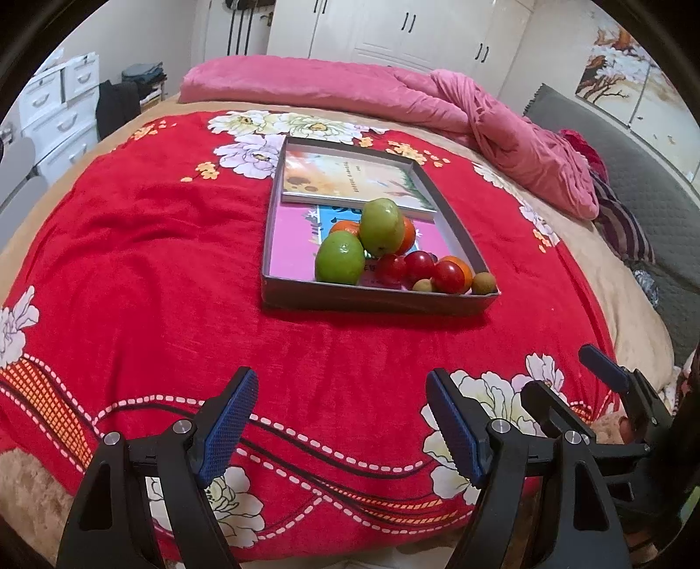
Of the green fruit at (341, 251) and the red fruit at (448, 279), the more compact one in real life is the red fruit.
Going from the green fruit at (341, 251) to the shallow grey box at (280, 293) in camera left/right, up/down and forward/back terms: 5 cm to the left, 3 cm down and 0 cm back.
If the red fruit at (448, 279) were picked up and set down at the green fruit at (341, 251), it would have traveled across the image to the left.
